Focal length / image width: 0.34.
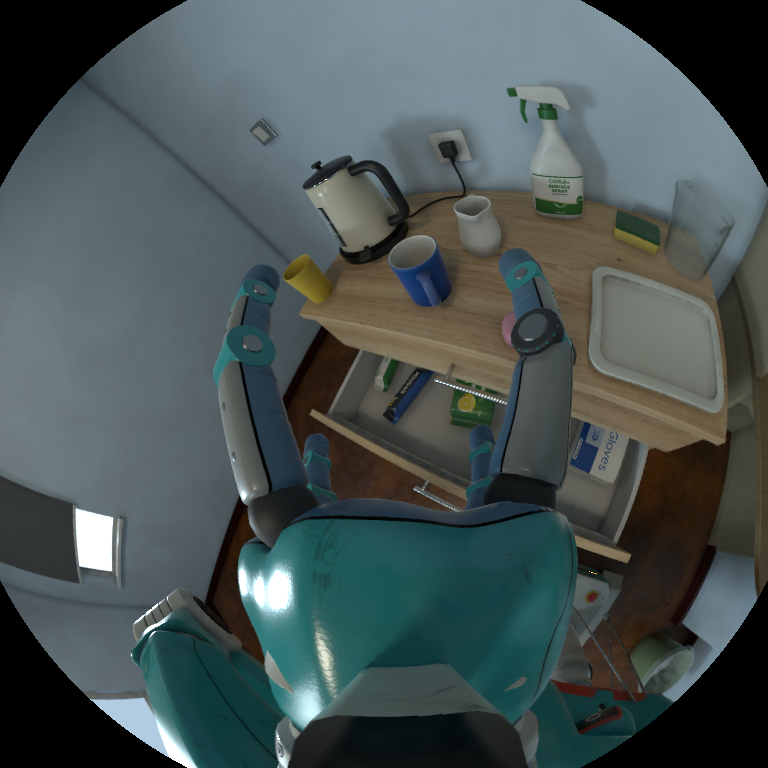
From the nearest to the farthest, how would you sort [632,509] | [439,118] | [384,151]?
1. [439,118]
2. [384,151]
3. [632,509]

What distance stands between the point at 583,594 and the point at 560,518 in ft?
3.185

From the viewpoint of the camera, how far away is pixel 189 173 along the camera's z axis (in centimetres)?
68.1

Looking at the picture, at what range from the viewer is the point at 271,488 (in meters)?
0.044

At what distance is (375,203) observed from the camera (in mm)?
441

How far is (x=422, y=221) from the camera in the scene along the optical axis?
520mm

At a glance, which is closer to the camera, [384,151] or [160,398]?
[384,151]

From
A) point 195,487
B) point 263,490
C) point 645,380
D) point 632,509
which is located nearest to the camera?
point 263,490

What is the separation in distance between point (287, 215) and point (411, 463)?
1.082 metres

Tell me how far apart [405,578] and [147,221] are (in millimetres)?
1421

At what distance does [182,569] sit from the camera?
1130 millimetres

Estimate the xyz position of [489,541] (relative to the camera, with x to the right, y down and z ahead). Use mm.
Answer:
(16, 24, 32)

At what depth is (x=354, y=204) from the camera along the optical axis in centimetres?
42.3

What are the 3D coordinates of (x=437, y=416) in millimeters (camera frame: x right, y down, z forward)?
(141, 86, 674)

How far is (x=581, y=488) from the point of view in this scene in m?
0.439

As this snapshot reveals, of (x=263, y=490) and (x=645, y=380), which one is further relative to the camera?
(x=645, y=380)

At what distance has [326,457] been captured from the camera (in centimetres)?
14.7

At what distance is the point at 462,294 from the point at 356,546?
42.5cm

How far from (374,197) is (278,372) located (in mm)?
1301

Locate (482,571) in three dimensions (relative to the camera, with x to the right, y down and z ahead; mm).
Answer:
(14, 26, 27)

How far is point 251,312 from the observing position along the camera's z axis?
68mm

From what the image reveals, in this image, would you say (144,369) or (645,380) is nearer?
(645,380)

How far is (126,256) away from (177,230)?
27.2cm
